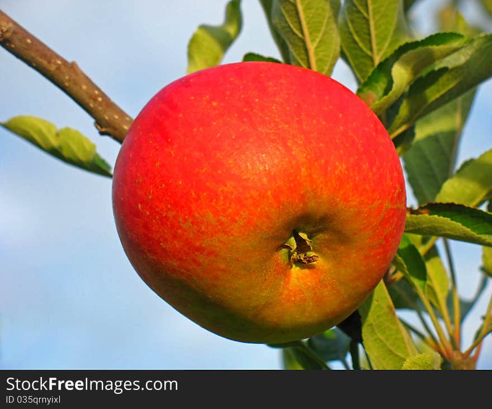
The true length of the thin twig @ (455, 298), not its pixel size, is 4 cm.
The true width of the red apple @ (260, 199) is 7 cm.
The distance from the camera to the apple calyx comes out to 23 cm.
